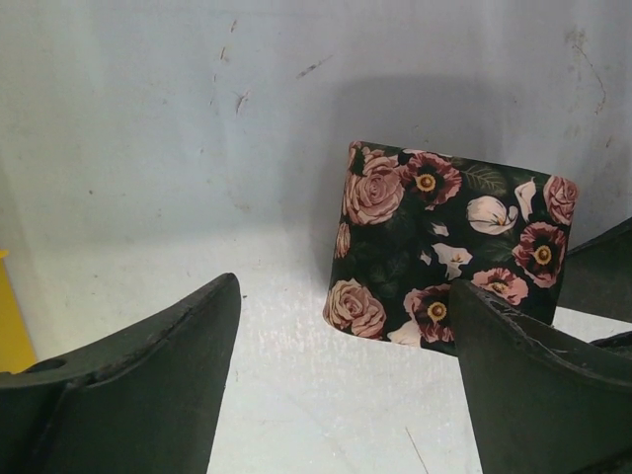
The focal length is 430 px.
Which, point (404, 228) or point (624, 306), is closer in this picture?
point (404, 228)

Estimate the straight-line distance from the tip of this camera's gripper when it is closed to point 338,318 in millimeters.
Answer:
16

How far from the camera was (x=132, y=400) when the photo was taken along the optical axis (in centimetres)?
8.0

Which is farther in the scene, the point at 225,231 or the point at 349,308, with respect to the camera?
the point at 225,231

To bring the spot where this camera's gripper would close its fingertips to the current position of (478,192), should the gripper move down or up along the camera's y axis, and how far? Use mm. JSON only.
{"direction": "up", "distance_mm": 33}

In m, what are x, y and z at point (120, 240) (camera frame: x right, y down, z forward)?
(-0.084, 0.002, 0.190)

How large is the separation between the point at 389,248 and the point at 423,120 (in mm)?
71

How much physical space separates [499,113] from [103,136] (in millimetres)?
172

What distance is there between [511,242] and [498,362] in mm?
56

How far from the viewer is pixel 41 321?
19.6 centimetres

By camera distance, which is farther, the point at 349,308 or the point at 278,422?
the point at 278,422

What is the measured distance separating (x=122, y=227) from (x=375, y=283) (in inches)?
4.44

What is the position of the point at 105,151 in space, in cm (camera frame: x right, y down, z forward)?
(-8.6, -3.5, 18.1)

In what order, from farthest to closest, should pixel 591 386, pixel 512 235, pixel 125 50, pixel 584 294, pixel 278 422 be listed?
pixel 278 422, pixel 584 294, pixel 125 50, pixel 512 235, pixel 591 386

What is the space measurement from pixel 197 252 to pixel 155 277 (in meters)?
0.022

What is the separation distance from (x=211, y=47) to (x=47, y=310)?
13.5 cm

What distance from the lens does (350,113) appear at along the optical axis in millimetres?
185

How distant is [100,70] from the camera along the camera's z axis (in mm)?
173

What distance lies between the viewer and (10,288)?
0.189m

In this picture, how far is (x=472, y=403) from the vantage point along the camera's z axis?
0.391ft

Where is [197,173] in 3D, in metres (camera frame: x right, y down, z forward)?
(-0.051, -0.027, 0.186)

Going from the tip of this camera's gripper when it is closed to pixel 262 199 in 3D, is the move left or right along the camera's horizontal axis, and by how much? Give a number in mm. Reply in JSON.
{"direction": "left", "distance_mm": 32}

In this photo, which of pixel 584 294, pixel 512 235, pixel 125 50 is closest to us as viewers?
pixel 512 235

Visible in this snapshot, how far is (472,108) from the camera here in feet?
0.617

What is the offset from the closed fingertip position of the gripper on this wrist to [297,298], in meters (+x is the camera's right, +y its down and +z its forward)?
(-0.017, 0.011, 0.055)

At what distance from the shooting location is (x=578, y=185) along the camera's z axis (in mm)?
202

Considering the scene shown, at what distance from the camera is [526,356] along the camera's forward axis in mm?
81
